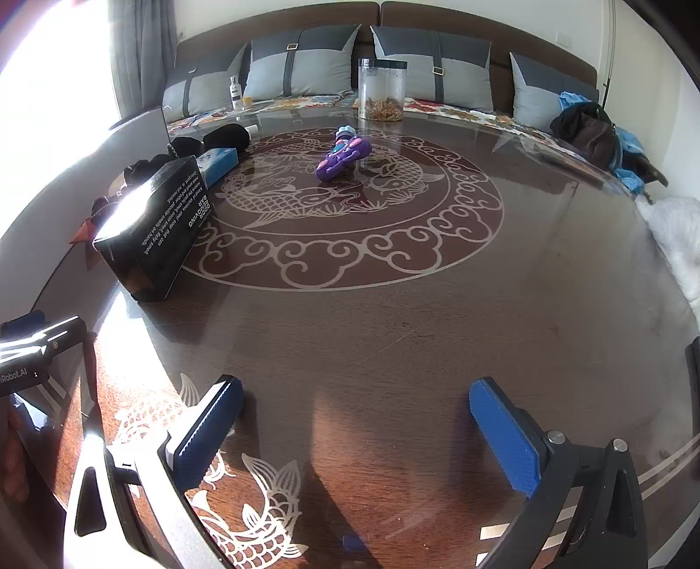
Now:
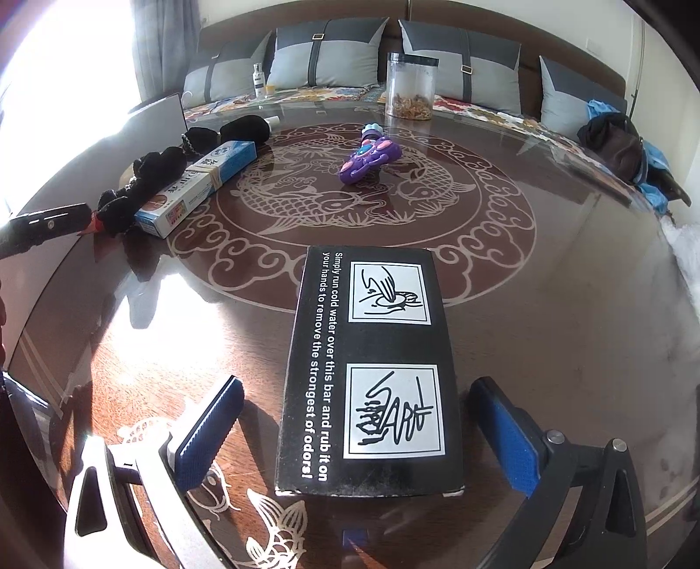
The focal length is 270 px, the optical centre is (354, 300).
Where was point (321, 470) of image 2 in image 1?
moved
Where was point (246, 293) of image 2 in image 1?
[235, 278]
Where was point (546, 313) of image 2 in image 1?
[516, 279]
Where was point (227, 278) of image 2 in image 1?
[217, 267]
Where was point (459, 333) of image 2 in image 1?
[432, 298]
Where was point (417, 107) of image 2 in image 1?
[388, 109]
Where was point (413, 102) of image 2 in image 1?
[384, 104]
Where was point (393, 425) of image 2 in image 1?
moved
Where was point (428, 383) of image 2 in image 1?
moved
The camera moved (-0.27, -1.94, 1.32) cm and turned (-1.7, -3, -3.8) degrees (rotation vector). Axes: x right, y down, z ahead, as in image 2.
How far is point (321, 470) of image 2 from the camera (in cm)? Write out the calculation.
Same point in image 1: it moved, so can't triangulate
Estimated depth ≈ 6.6 cm
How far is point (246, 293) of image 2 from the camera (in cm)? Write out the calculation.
Same point in image 1: (235, 278)
Lens distortion: too large to triangulate
Estimated depth ≈ 14.7 cm
